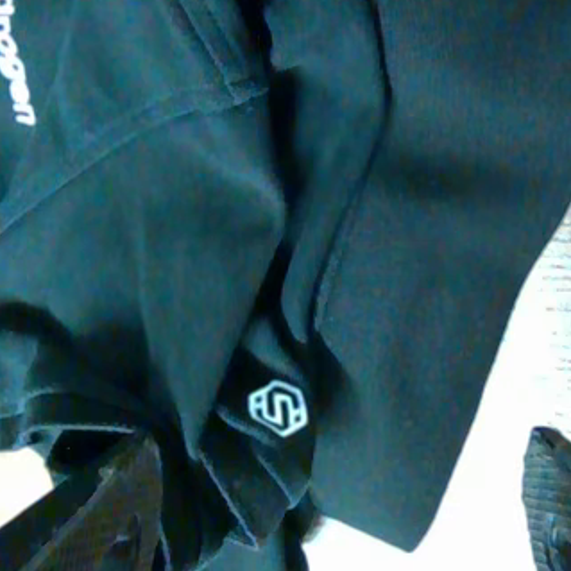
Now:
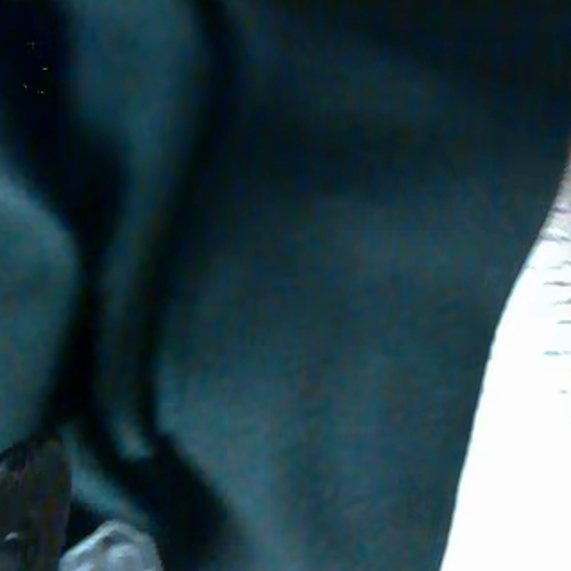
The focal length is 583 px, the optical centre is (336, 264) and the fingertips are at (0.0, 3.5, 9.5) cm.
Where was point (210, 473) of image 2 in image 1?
[338, 358]
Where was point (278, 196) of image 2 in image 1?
[408, 198]
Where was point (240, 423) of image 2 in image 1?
[365, 327]
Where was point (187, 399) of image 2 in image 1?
[336, 310]
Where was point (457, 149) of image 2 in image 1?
[510, 180]
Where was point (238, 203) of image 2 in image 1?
[384, 199]
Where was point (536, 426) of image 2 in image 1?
[535, 354]
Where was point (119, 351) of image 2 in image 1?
[300, 278]
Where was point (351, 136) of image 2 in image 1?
[451, 169]
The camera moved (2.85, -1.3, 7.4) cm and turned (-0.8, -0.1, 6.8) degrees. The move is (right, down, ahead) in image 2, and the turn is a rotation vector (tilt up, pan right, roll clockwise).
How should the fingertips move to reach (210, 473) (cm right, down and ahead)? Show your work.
In image 1: (338, 358)
Lens distortion: small
Without the rotation = (338, 358) rotated by (0.8, 0.1, -6.8) degrees = (350, 349)
Shift in x = 350 − 210 = 140 px
Pixels from centre = 350 − 336 = 14 px
Depth = (focal length × move right − pixels from centre × move ahead) / shift = (583 × 2.85 − 14 × 7.4) / 140 = (1661.55 − 103.6) / 140 = 1557.95 / 140 = 11.1 cm
Right of the camera = (x − centre x) × depth / focal length = (210 − 336) × 11.1 / 583 = -2.4 cm
Down from the camera = (y − centre y) × depth / focal length = (473 − 264) × 11.1 / 583 = 4.0 cm
Offset = (right, down, depth) − fingertips = (-2.4, 4.0, 11.1) − (0.0, 3.5, 9.5) = (-2.4, 0.5, 1.6) cm
If I closed now, would that point be between the fingertips? maybe
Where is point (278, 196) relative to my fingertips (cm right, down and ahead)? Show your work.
In image 1: (408, 198)
Lens distortion: small
Without the rotation = (408, 198) rotated by (0.8, 0.1, -6.8) degrees = (400, 182)
Shift in x = 400 − 278 = 122 px
Pixels from centre = 400 − 336 = 64 px
Depth = (focal length × move right − pixels from centre × move ahead) / shift = (583 × 2.85 − 64 × 7.4) / 122 = (1661.55 − 473.6) / 122 = 1187.95 / 122 = 9.7 cm
Right of the camera = (x − centre x) × depth / focal length = (278 − 336) × 9.7 / 583 = -1.0 cm
Down from the camera = (y − centre y) × depth / focal length = (196 − 264) × 9.7 / 583 = -1.1 cm
Offset = (right, down, depth) − fingertips = (-1.0, -1.1, 9.7) − (0.0, 3.5, 9.5) = (-1.0, -4.6, 0.2) cm
If I closed now, would that point be between the fingertips? no
